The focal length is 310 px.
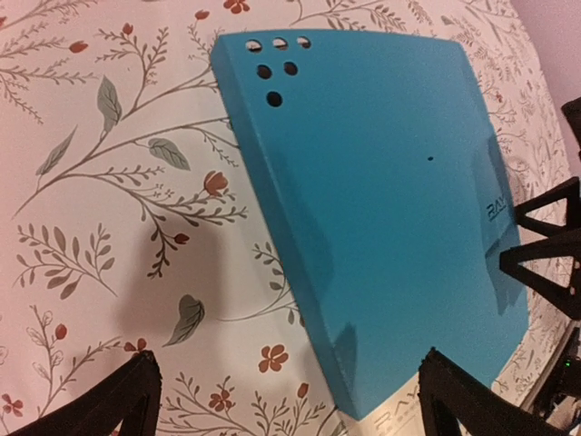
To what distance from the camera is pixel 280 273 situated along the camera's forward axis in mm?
153

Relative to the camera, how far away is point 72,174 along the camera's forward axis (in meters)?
0.116

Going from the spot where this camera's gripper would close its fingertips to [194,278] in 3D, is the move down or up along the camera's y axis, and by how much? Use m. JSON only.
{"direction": "up", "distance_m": 0.023}

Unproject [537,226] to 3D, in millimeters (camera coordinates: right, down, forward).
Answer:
(239, 13, 230)

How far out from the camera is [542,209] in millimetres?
291

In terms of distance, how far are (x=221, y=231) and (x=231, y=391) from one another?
8.3 cm

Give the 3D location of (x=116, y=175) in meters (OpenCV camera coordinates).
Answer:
(-0.078, -0.017, 0.125)

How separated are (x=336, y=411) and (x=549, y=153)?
42.2cm

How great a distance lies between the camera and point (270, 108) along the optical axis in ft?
0.453

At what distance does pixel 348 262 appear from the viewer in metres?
0.149

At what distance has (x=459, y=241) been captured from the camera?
0.632ft

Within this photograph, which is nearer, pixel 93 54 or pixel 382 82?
pixel 93 54

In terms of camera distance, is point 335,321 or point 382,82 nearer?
point 335,321

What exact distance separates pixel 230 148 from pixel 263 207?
0.033 m

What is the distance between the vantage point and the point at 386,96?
0.562ft

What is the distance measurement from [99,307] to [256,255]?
8.0cm

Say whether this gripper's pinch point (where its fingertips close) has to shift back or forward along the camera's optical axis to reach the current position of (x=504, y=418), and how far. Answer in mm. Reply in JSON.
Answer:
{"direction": "back", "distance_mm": 43}

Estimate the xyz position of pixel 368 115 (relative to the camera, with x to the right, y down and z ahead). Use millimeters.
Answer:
(45, -54, 163)

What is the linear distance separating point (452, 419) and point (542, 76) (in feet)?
1.735

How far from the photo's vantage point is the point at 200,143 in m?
0.141

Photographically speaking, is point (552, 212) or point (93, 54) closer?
point (93, 54)

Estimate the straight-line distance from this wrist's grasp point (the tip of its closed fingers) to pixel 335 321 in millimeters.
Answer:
55

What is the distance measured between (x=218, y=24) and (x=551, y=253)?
256 mm

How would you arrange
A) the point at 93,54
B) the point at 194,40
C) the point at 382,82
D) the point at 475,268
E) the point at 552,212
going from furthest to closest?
the point at 552,212 > the point at 475,268 > the point at 382,82 > the point at 194,40 > the point at 93,54

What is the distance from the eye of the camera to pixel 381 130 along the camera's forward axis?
0.166 metres

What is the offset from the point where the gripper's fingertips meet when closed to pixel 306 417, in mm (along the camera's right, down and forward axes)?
(10, 66, 62)

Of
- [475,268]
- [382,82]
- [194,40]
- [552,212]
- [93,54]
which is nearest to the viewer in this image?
[93,54]
